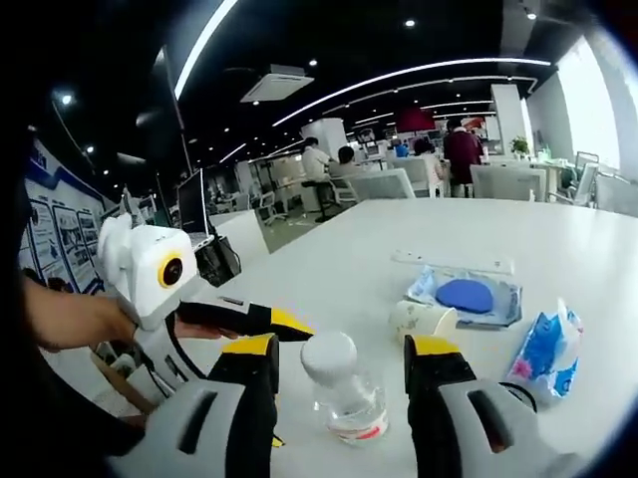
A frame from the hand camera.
Question: Is the camera more than 0.25 meters away from the spot at 466,238?
Answer: Yes.

Question: Need the farther of the spot at 450,145 and the spot at 344,61 from the camera.
Answer: spot at 344,61

Question: How far is the spot at 393,89 from me, looking through this camera, in meters?
Answer: 3.99

Question: closer to camera: the spot at 463,349 or the spot at 256,380?
Answer: spot at 256,380

